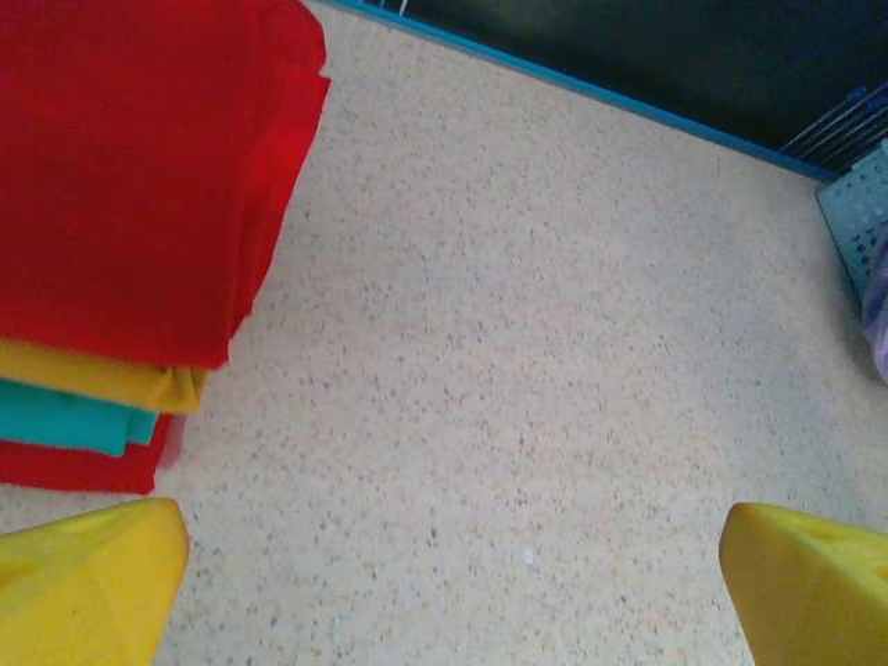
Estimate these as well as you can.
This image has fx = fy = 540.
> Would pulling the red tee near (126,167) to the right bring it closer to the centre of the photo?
yes
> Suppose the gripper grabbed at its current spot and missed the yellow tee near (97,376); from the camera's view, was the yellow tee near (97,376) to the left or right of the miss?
left
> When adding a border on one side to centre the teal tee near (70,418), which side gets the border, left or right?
left
